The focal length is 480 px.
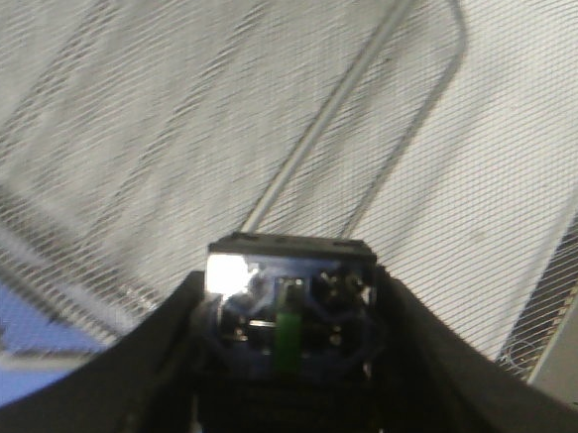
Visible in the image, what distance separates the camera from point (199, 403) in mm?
104

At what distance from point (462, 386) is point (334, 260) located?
3.9 cm

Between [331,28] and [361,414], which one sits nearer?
[361,414]

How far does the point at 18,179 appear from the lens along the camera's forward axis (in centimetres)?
35.7

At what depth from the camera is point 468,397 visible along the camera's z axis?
7.2 centimetres

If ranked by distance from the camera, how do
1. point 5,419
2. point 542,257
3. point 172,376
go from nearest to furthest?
point 5,419
point 172,376
point 542,257

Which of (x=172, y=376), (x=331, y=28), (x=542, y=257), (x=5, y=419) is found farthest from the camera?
(x=331, y=28)

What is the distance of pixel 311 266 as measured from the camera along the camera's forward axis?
10.7 centimetres

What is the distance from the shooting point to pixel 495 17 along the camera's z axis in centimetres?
35.8

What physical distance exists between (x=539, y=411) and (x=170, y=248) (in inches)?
12.28

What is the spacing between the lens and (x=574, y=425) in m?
0.065

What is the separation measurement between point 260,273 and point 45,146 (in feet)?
1.017

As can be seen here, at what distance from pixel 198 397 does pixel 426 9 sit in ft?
1.134

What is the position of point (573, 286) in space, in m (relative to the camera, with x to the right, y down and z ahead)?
(0.195, 0.048, 0.335)

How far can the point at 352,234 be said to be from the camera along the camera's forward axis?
13.71 inches

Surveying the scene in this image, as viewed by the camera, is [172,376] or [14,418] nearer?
[14,418]

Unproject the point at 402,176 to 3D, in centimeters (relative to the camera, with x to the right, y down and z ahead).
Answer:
(8.2, -2.9, 35.0)

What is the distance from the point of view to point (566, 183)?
0.340 metres

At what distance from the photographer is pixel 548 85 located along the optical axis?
34.9 centimetres

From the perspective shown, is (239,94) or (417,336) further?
(239,94)

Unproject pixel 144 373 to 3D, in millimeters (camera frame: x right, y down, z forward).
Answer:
(-23, 24, 78)

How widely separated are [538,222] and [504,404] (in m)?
0.306
